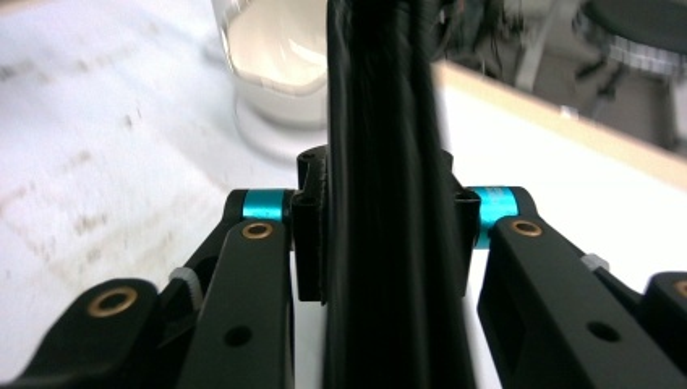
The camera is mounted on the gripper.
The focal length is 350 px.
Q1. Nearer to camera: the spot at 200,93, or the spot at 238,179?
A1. The spot at 238,179, I think.

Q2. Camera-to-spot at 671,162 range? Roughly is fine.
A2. Somewhere near 340 mm.

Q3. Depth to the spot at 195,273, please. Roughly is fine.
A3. About 75 mm.

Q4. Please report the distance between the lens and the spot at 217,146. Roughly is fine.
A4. 315 mm from the camera.

